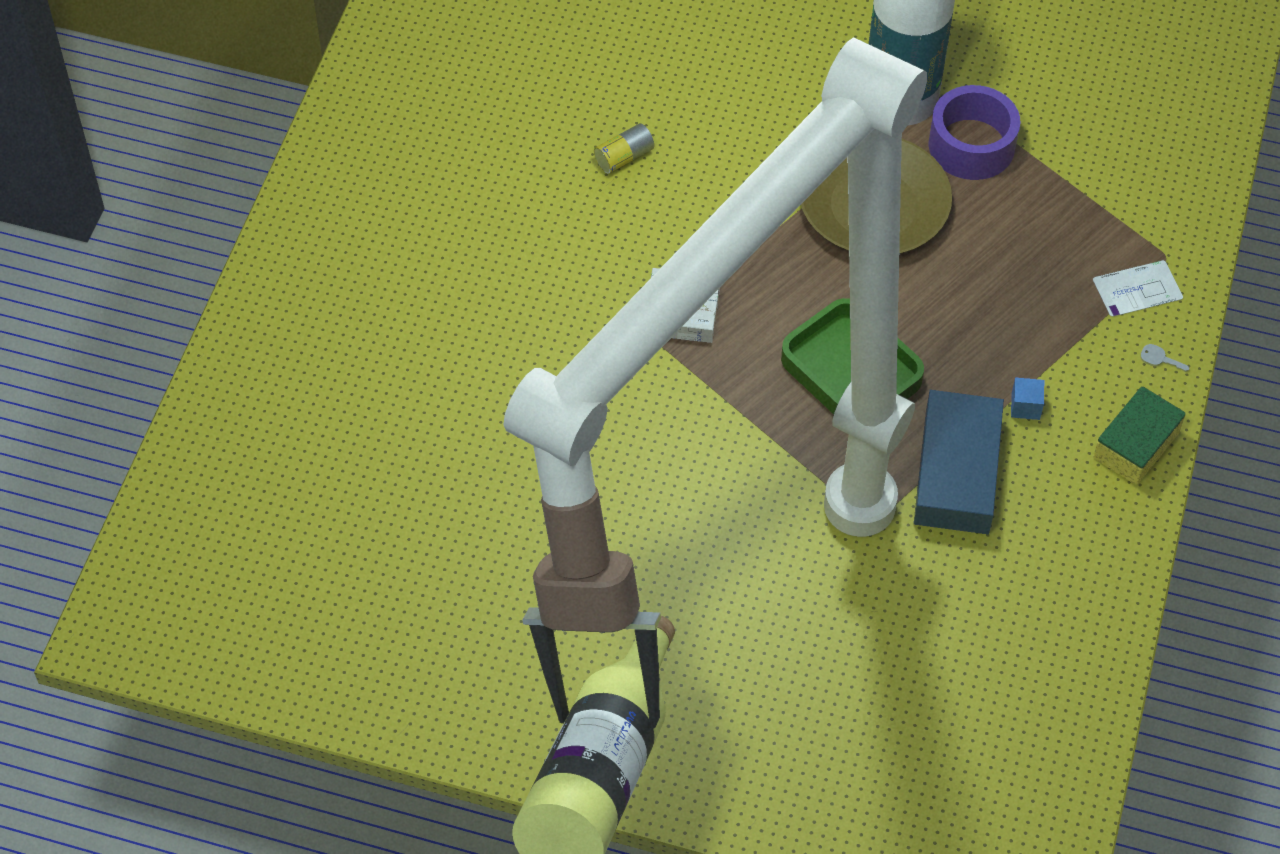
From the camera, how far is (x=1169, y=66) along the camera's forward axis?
9.851 feet

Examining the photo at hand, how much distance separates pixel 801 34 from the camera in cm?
302.5

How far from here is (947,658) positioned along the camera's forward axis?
2586 mm

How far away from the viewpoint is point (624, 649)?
8.493 ft

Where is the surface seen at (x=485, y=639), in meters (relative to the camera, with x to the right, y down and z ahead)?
(-0.155, 0.213, 2.593)

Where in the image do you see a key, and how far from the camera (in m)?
[1159,357], 2.779 m

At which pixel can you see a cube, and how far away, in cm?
(1027, 398), 271.6 cm

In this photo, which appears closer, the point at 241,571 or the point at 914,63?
the point at 241,571

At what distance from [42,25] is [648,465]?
1159mm

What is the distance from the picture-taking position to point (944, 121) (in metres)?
2.933

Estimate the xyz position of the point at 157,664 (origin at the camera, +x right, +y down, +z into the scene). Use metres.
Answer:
(-0.481, 0.237, 2.576)

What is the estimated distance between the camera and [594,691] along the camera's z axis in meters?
2.167

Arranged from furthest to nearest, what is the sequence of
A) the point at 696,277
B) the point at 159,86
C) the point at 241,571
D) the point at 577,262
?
1. the point at 159,86
2. the point at 577,262
3. the point at 241,571
4. the point at 696,277

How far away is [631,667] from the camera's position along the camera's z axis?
2.198 metres

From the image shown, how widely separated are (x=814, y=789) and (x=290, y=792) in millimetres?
954

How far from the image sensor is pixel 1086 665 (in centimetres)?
258.3

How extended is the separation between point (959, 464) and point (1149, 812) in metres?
0.785

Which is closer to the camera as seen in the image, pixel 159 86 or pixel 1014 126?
pixel 1014 126

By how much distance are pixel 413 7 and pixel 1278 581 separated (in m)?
1.360
